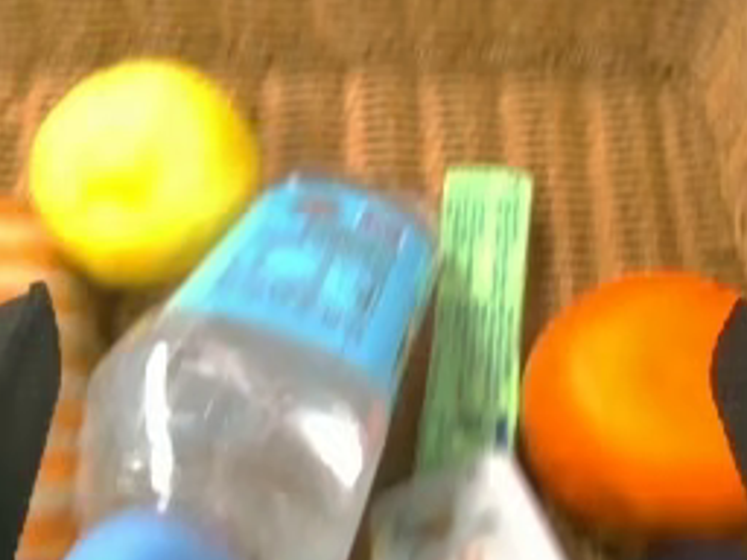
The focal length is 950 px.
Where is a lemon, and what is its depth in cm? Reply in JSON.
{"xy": [141, 150], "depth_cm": 26.2}
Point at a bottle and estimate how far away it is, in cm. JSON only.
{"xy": [240, 392], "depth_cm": 18.2}
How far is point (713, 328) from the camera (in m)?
0.252
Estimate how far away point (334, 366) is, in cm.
19.1
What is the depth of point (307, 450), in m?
0.178
